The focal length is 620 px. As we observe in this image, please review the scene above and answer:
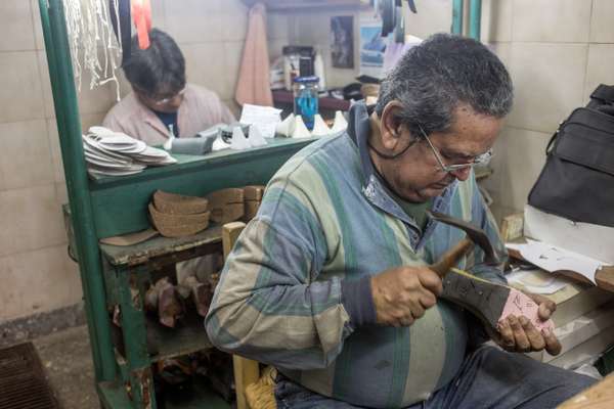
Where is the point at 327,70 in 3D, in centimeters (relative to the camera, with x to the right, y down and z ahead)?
(13, -86, 395)

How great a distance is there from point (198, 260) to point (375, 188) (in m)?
1.64

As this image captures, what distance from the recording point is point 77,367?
10.1 ft

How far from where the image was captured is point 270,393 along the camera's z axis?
1.72 metres

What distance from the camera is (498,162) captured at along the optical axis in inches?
113

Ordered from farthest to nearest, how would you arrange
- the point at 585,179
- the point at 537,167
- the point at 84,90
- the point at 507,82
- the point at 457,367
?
the point at 84,90, the point at 537,167, the point at 585,179, the point at 457,367, the point at 507,82

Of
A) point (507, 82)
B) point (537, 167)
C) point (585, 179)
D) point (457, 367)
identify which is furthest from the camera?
point (537, 167)

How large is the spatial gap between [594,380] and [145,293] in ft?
5.60

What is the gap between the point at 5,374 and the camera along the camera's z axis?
300 cm

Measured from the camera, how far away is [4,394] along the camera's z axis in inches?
112

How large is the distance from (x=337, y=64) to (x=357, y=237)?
2621 millimetres

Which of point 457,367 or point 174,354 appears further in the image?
point 174,354

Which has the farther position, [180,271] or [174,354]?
[180,271]

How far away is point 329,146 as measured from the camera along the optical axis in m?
1.50

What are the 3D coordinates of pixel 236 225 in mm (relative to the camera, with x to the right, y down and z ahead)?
(-198, 59, 1749)

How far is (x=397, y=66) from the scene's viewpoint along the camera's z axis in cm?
139

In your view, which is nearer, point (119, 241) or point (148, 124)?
point (119, 241)

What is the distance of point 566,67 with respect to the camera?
247cm

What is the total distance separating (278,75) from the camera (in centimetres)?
394

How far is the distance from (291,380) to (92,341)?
1196 mm

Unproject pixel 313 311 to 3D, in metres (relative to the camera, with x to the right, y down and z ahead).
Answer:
(0.01, 0.22, 1.28)

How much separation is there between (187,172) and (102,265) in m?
0.45

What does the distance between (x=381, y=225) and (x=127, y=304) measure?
3.55 ft
